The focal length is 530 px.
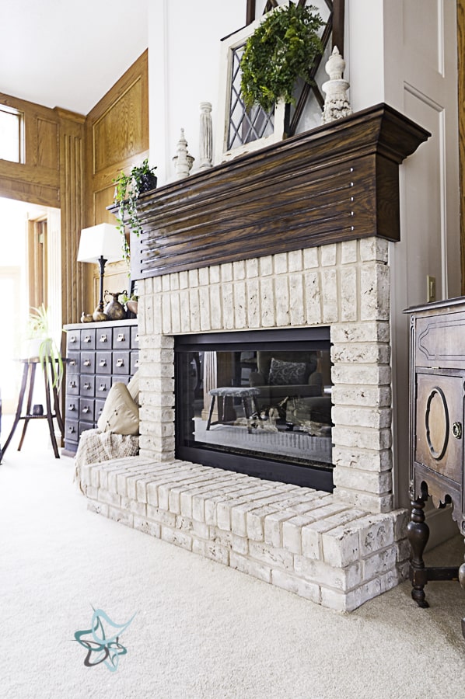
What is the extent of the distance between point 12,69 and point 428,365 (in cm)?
421

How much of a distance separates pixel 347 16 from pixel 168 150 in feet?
3.99

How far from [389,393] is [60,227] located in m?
3.84

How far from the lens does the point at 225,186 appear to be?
2381 mm

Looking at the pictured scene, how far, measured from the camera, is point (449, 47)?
2367mm

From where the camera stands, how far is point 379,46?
1942mm

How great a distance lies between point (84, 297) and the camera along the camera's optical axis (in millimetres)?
4953

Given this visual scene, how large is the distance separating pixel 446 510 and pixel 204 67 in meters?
2.43

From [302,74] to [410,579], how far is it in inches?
76.8

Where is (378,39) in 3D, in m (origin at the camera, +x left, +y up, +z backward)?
(-0.53, 1.14, -1.94)

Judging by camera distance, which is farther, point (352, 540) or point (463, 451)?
point (352, 540)

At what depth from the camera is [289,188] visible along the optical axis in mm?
2135

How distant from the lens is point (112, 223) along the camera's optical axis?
15.6 ft

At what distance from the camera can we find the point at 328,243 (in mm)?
2006

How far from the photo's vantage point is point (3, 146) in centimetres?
458

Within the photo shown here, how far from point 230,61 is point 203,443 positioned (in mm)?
1882

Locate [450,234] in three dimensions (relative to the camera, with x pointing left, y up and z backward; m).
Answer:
(-0.95, 0.50, -2.31)

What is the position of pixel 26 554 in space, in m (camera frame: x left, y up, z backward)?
(0.82, -0.82, -2.11)

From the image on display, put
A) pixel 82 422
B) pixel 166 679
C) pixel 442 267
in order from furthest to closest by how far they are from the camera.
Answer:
pixel 82 422, pixel 442 267, pixel 166 679

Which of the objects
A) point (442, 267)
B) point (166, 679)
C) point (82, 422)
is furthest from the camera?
point (82, 422)

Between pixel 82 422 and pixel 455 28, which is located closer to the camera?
pixel 455 28

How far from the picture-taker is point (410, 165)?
207 centimetres

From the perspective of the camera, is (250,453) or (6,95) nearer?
(250,453)
